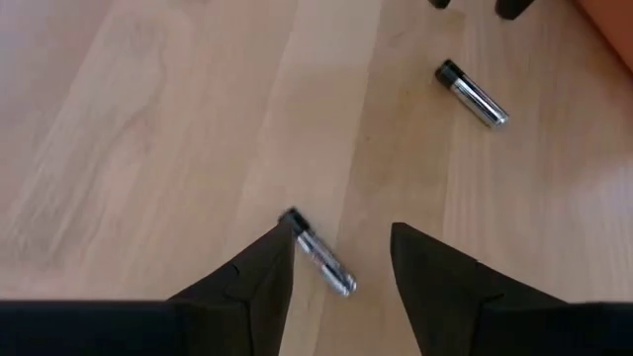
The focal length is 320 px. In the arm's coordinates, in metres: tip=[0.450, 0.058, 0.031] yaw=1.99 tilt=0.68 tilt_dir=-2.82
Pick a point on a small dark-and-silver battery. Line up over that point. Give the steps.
Small dark-and-silver battery: pixel (451, 77)
Going straight down, the gripper lands at: (336, 248)
Gap right in the image ≈ 0.061 m
Gap up in the image ≈ 0.087 m
Image right, in the arm's axes = (cos(yaw), sin(yaw)) = (cos(1.99), sin(1.99)) = (-0.407, 0.913)
Image up, in the arm's axes = (-sin(yaw), cos(yaw)) = (-0.913, -0.407)
Move = gap right × image right + gap up × image up = 0.061 × (-0.407, 0.913) + 0.087 × (-0.913, -0.407) = (-0.104, 0.020) m
Target = tip + move = (0.450, 0.058) + (-0.104, 0.020) = (0.346, 0.078) m
Length of the move = √((-0.104)² + 0.020²) = 0.106 m
Lined up to begin with (within 0.02 m)? 0.106 ≥ 0.02, so no
